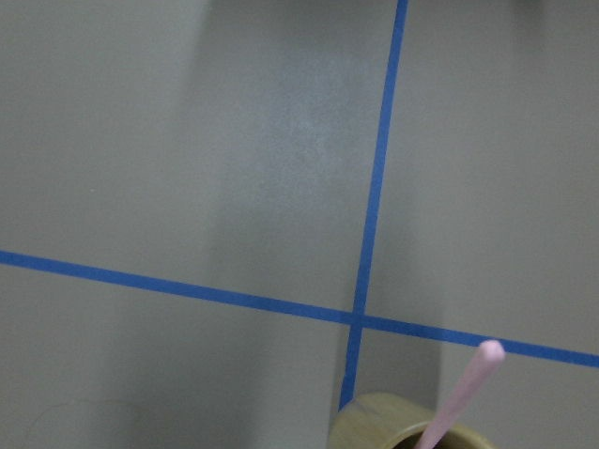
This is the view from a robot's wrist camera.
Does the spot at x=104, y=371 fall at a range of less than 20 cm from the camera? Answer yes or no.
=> No.
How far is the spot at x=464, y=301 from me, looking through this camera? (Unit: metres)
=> 0.361
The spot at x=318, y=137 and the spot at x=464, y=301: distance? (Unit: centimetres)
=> 18.8
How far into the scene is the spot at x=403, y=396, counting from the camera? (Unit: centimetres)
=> 33.9
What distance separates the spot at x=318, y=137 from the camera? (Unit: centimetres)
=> 39.0
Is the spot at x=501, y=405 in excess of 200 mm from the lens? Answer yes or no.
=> Yes.
